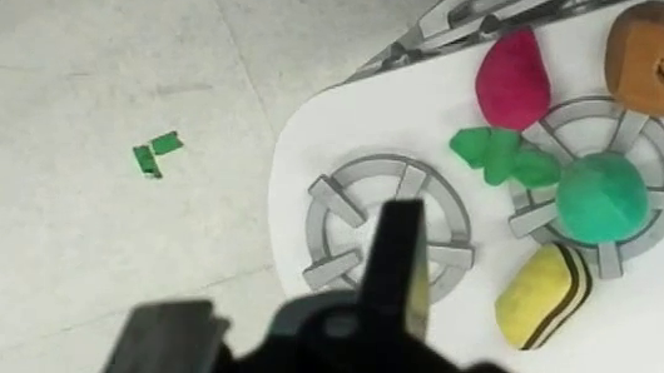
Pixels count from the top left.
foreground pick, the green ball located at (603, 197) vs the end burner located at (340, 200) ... green ball
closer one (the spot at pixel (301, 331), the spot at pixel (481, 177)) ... spot at pixel (301, 331)
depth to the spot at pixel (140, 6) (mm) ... 1339
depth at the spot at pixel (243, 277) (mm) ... 1426
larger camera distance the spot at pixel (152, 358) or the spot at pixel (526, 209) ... spot at pixel (526, 209)
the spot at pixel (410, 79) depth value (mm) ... 695
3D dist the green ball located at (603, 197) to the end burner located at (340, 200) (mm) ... 218
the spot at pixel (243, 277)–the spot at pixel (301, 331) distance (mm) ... 1317
